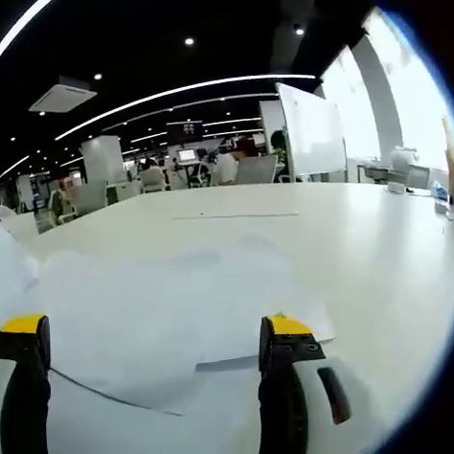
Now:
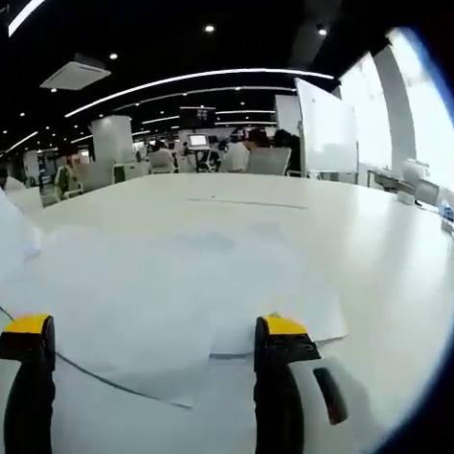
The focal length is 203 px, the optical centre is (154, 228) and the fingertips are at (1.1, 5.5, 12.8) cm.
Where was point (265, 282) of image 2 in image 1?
[254, 293]
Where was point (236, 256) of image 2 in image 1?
[225, 270]
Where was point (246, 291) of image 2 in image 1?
[235, 304]
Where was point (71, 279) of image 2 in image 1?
[67, 303]
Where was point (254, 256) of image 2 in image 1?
[243, 269]
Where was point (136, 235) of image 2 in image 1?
[129, 257]
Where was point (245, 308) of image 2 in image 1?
[234, 321]
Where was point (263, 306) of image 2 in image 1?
[252, 316]
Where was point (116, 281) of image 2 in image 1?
[110, 303]
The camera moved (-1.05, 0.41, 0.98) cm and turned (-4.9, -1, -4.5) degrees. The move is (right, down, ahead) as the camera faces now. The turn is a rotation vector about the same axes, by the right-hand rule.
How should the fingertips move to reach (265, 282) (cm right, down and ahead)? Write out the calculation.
Same point in image 1: (254, 293)
Lens distortion: too large to triangulate
Estimated depth ≈ 16.1 cm
Right of the camera ≈ 10.2 cm
Down from the camera ≈ 4.9 cm
Offset = (right, down, depth) - fingertips = (10.2, 4.9, 16.1) - (1.1, 5.5, 12.8) = (9.1, -0.6, 3.3) cm
Between the fingers? no
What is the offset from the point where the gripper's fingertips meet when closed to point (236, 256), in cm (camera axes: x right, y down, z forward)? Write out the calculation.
Same point in image 1: (225, 270)
Lens distortion: too large to triangulate
Estimated depth ≈ 21.3 cm
Right of the camera ≈ 9.2 cm
Down from the camera ≈ 3.1 cm
Offset = (right, down, depth) - fingertips = (9.2, 3.1, 21.3) - (1.1, 5.5, 12.8) = (8.1, -2.4, 8.5) cm
Between the fingers? no
